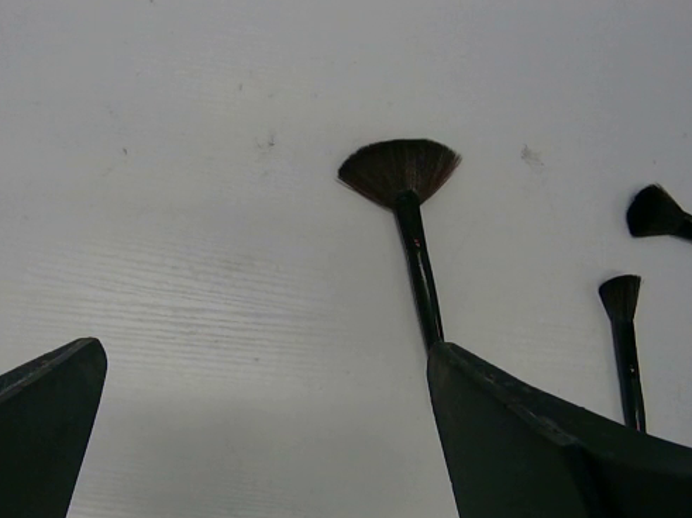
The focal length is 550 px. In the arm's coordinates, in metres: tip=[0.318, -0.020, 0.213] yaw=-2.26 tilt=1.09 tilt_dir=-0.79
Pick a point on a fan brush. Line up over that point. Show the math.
Fan brush: pixel (403, 189)
Going straight down, the gripper lands at: (216, 376)
Offset right in the image ≈ 0.119 m
Offset up in the image ≈ 0.126 m
Image right, in the arm's axes = (cos(yaw), sin(yaw)) = (cos(-2.26), sin(-2.26)) = (-0.636, -0.772)
Image up, in the arm's axes = (-sin(yaw), cos(yaw)) = (0.772, -0.636)
Move = offset right × image right + offset up × image up = 0.119 × (-0.636, -0.772) + 0.126 × (0.772, -0.636) = (0.022, -0.172) m
Target = tip + move = (0.318, -0.020) + (0.022, -0.172) = (0.340, -0.192) m
Distance to move = √(0.022² + (-0.172)²) = 0.173 m
Lined up to begin with (within 0.02 m)? 0.173 ≥ 0.02, so no
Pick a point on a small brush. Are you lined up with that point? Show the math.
Small brush: pixel (623, 335)
Going straight down, the gripper lands at: (216, 376)
Offset right in the image ≈ 0.284 m
Offset up in the image ≈ 0.032 m
Image right, in the arm's axes = (cos(yaw), sin(yaw)) = (cos(-2.26), sin(-2.26)) = (-0.636, -0.772)
Image up, in the arm's axes = (-sin(yaw), cos(yaw)) = (0.772, -0.636)
Move = offset right × image right + offset up × image up = 0.284 × (-0.636, -0.772) + 0.032 × (0.772, -0.636) = (-0.156, -0.240) m
Target = tip + move = (0.318, -0.020) + (-0.156, -0.240) = (0.162, -0.260) m
Distance to move = √((-0.156)² + (-0.240)²) = 0.286 m
Lined up (within 0.02 m)? 0.286 ≥ 0.02, so no
